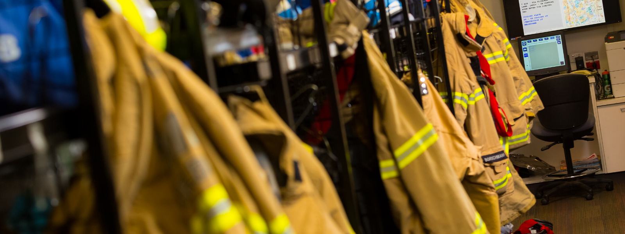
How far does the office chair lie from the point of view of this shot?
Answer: 432 cm
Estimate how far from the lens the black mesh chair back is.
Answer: 423 cm
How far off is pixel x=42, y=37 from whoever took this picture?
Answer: 146 cm
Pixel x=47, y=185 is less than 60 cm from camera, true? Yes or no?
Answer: no
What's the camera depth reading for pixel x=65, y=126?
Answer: 139 cm
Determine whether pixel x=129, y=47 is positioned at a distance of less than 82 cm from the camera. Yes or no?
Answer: no
